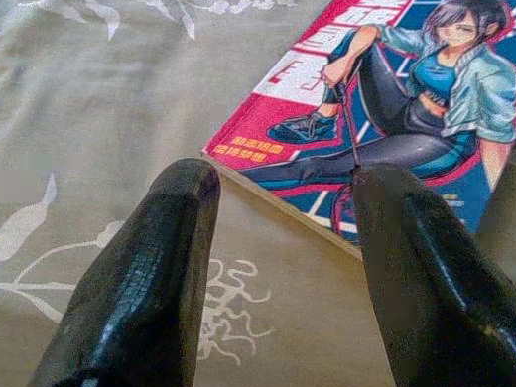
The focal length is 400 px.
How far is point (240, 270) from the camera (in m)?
0.18
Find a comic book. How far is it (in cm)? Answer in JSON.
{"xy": [416, 73], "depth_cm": 20.5}
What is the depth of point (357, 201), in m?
0.11
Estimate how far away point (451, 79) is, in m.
0.20
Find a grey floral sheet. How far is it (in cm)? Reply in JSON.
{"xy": [116, 35], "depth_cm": 23.5}
